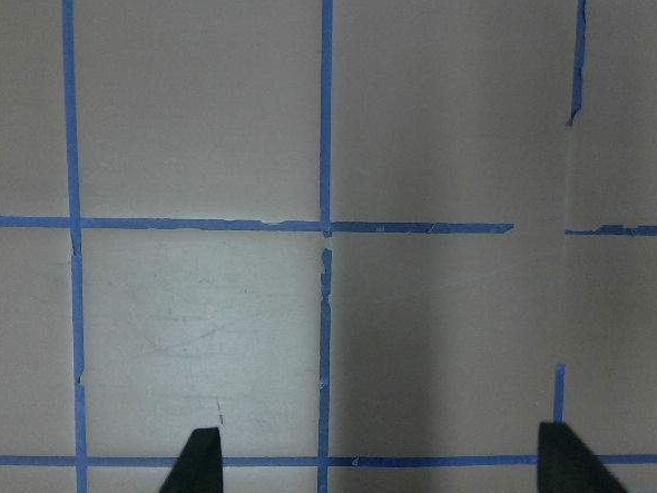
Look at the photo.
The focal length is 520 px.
Question: Tell me if the spot at pixel (21, 259) is beyond 1000 mm from the camera.
(A) Yes
(B) No
Answer: B

Question: What's the camera depth reading for the spot at pixel (457, 391)?
(A) 1129 mm
(B) 523 mm
Answer: B

Question: For this image, determine the depth of the spot at pixel (476, 98).
(A) 939 mm
(B) 141 mm
(C) 499 mm
(D) 265 mm
Answer: C

Question: I'd like to know the distance between the spot at pixel (457, 244) and the spot at pixel (21, 259).
(A) 883 mm
(B) 423 mm
(C) 203 mm
(D) 97 mm
Answer: B

Question: How far away from the viewer does the spot at pixel (105, 87) sit?
(A) 3408 mm
(B) 935 mm
(C) 1785 mm
(D) 490 mm
Answer: D

